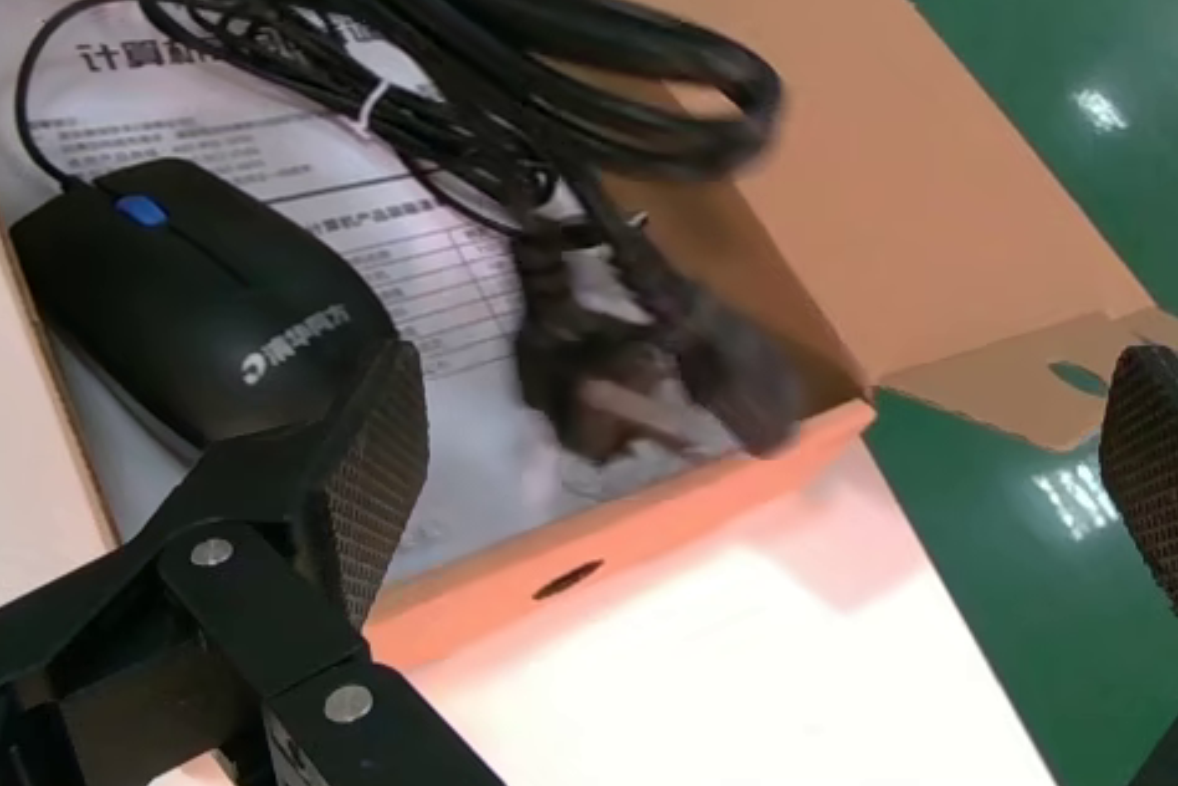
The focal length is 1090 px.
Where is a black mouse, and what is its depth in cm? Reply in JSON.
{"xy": [207, 302], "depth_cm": 25.5}
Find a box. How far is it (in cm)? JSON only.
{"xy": [900, 245], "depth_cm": 34.6}
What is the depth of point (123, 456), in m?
0.255
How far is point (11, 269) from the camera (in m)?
0.244
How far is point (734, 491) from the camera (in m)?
0.288
